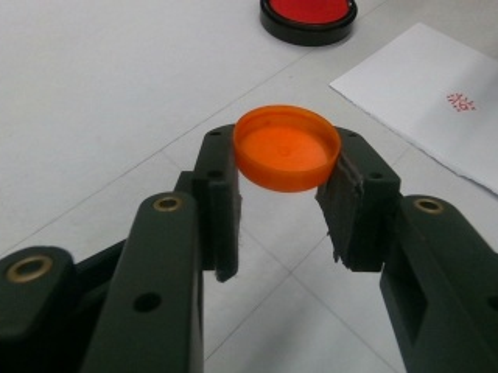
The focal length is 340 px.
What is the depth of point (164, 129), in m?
0.19
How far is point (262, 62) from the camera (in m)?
0.22
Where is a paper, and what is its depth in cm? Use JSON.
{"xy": [490, 122], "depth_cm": 19.7}
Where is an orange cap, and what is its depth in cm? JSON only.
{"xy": [287, 143], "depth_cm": 8.1}
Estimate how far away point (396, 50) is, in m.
0.23
